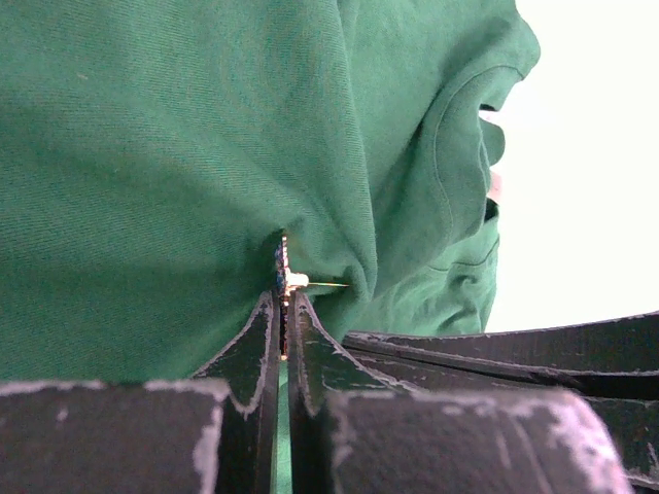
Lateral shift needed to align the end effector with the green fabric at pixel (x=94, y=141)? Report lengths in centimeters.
Should be 4.5 centimetres to the left.
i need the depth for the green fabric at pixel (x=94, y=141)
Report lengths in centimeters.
It's about 10.6 centimetres away.
